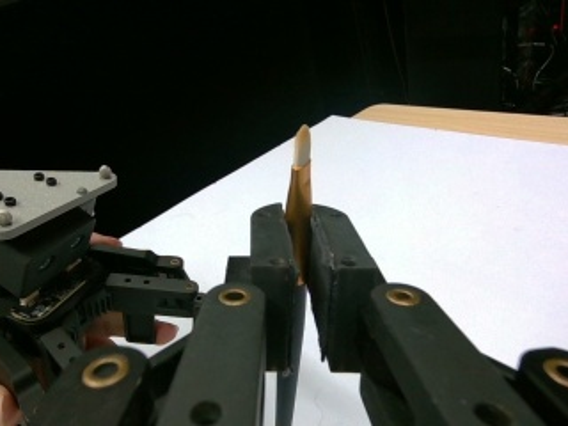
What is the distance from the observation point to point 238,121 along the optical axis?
53.22 inches

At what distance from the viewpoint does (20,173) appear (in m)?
0.172

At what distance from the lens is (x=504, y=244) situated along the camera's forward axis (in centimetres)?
31.5

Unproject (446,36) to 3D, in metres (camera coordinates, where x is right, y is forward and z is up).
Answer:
(0.601, 1.461, 0.656)

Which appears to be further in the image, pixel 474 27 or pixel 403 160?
pixel 474 27

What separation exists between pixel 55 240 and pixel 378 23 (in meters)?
1.521

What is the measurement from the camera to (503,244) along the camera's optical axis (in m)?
0.316

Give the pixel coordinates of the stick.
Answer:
(299, 201)

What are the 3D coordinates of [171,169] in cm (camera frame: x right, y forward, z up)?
(-35.5, 119.3, 13.6)

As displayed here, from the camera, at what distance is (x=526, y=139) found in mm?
469

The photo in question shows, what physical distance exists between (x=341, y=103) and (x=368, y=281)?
167.8 cm

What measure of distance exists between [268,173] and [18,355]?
0.423 meters

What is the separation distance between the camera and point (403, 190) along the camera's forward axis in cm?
41.8

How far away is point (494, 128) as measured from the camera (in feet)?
1.686

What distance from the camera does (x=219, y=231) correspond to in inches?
17.95

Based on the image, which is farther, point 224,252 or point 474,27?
point 474,27

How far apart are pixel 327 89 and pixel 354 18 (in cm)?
33.1

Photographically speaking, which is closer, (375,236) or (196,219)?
(375,236)
